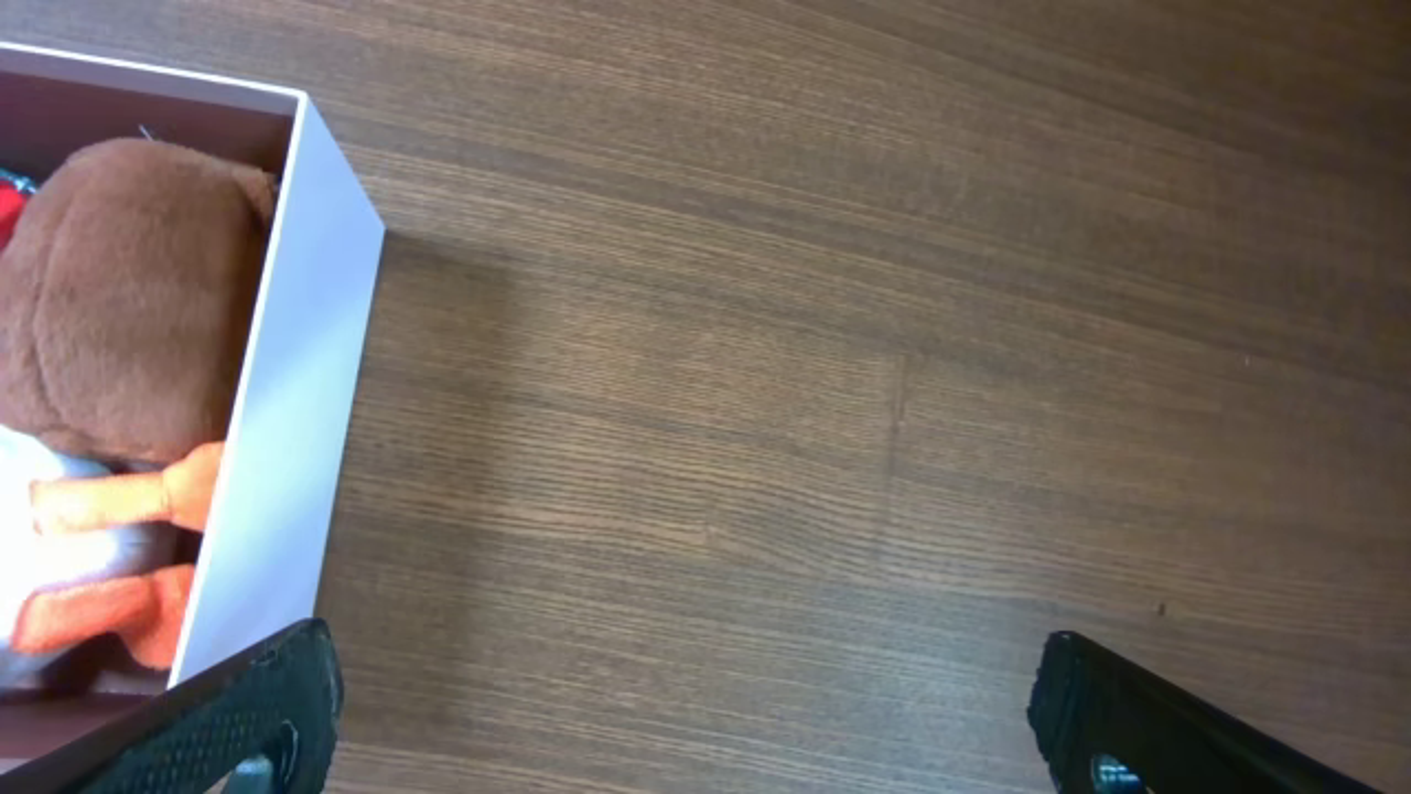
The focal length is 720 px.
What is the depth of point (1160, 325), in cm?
35.5
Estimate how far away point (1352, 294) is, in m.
0.380
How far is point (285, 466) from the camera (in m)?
0.222
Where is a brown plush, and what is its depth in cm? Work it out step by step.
Pixel: (135, 252)
Edges: (90, 458), (156, 143)
Size in the image = sqrt((156 - 90)^2 + (458 - 143)^2) = 322 px
Actual size: about 9.6 cm
Distance from the camera = focal length * actual size / size in the image = 720 * 9.6 / 322 = 21.5 cm
